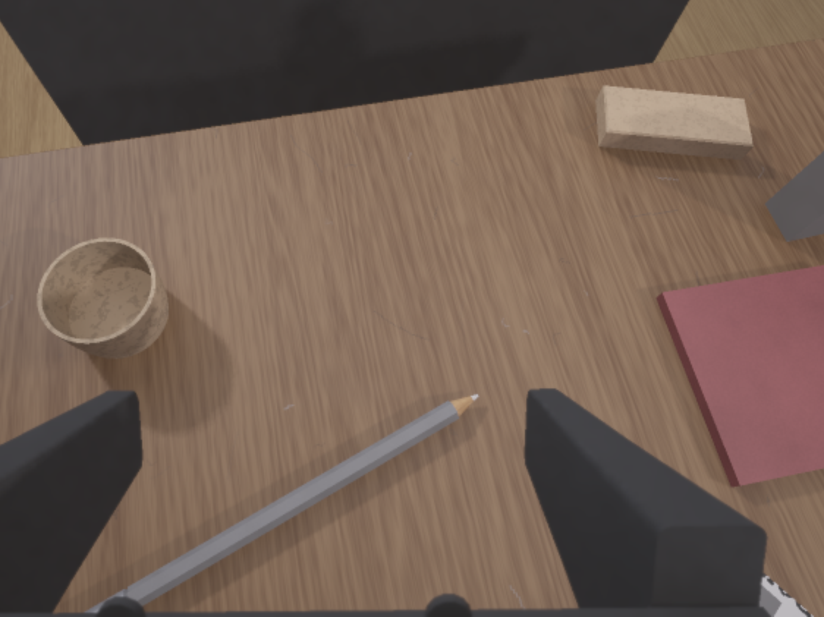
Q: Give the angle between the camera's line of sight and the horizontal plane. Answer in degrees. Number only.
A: 68
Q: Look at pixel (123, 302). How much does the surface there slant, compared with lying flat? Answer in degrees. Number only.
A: 0
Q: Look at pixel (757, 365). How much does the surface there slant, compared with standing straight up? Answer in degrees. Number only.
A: 90
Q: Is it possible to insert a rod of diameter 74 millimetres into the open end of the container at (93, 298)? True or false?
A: False.
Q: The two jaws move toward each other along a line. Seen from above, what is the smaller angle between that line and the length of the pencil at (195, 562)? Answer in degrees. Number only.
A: 30
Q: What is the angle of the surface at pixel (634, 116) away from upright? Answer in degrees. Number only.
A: 90
